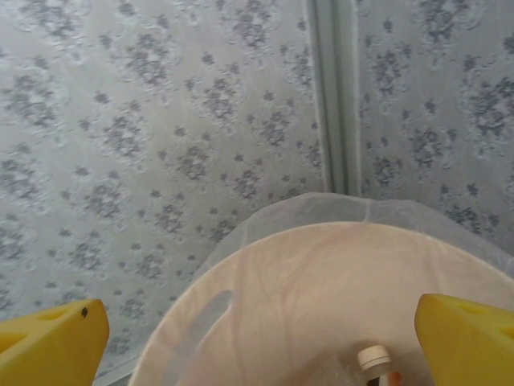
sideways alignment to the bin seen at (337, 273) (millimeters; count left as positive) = -75
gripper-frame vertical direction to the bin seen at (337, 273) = down
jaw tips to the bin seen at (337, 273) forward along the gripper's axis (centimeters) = 17
